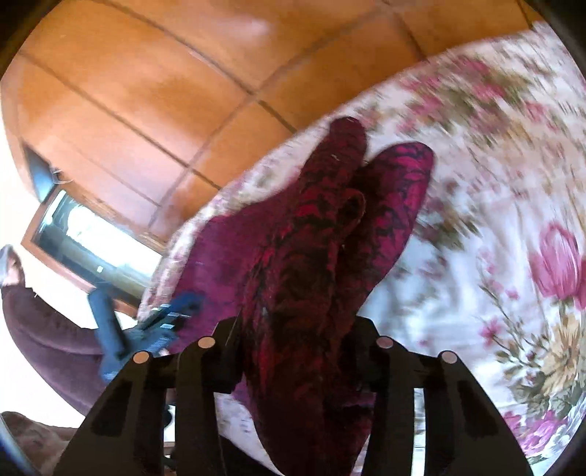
Estimate depth: the spot at pixel (285, 59). Measure in meters. No need to be exact. Return JSON.
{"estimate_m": 0.39}
What depth would a depth sensor at the camera report for the spot at pixel (143, 96), in meters? No need to be exact. Return JSON.
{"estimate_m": 0.47}
What distance is the spot at pixel (291, 51) from the camera at, in meters? No need to be exact. Return JSON.
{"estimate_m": 0.37}
How far does the spot at pixel (234, 108) lie from the point of view of this shot, in meters? No need to be exact. Return JSON.
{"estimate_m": 0.52}
Figure out whether the spot at pixel (193, 121) or the spot at pixel (424, 237) is nearer the camera. Return JSON.
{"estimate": "spot at pixel (424, 237)"}
What's the distance to the spot at pixel (379, 147) from the camera position, in meters? No need to be exact. Return JSON.
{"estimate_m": 0.26}
